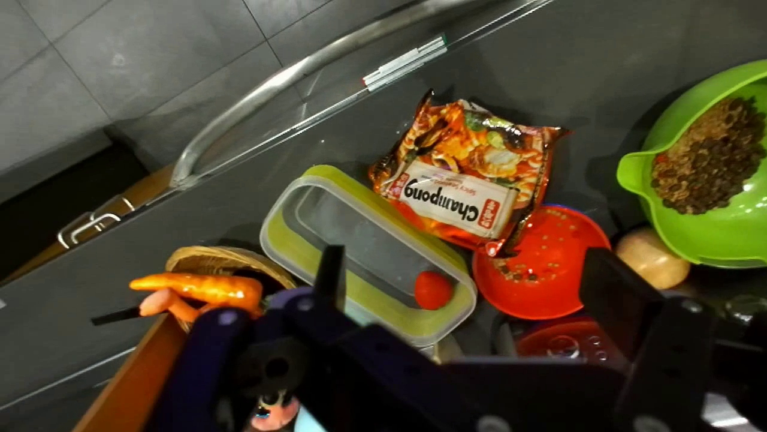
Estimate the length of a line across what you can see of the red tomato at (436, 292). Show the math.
True size ≈ 4.4 cm
Edges: (415, 285), (452, 297)
Size in the image = √((452 - 415)² + (297 - 285)²) = 39 px
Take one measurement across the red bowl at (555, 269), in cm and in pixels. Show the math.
True size ≈ 13.6 cm
Edges: (491, 304), (602, 230)
Size in the image = √((602 - 491)² + (304 - 230)²) = 133 px
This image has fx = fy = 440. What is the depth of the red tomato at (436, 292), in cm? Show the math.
Distance from the camera = focal length × true size / size in the image = 440 × 4.4 / 39 = 49.6 cm
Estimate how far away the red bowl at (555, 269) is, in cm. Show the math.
Distance from the camera = focal length × true size / size in the image = 440 × 13.6 / 133 = 45.0 cm
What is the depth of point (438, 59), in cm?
42.7
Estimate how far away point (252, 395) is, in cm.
11.1
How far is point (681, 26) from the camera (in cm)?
39.1
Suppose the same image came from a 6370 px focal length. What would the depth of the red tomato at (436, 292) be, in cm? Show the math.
Distance from the camera = focal length × true size / size in the image = 6370 × 4.4 / 39 = 718.7 cm
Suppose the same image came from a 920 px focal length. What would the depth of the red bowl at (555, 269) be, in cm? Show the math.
Distance from the camera = focal length × true size / size in the image = 920 × 13.6 / 133 = 94.1 cm
